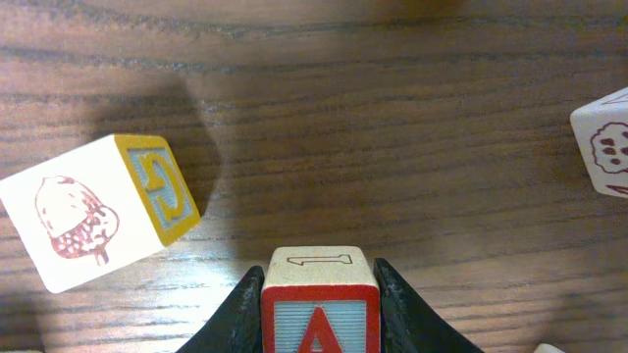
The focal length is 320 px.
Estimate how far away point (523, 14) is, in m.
0.104
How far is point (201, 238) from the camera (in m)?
0.106
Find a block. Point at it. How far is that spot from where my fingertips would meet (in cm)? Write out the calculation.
Where the fingertips would meet: at (310, 292), depth ≈ 9.5 cm
Block: at (101, 207), depth ≈ 7.4 cm
Forward = object depth − fingertip depth = 7.4 − 9.5 = -2.1 cm
Right of the fingertips ≈ -4.9 cm
Down from the fingertips ≈ -2.7 cm
Straight-line distance = √(forward² + right² + down²) = √((-2.1)² + (-4.9)² + (-2.7)²) = 6.0 cm
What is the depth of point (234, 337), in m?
0.061
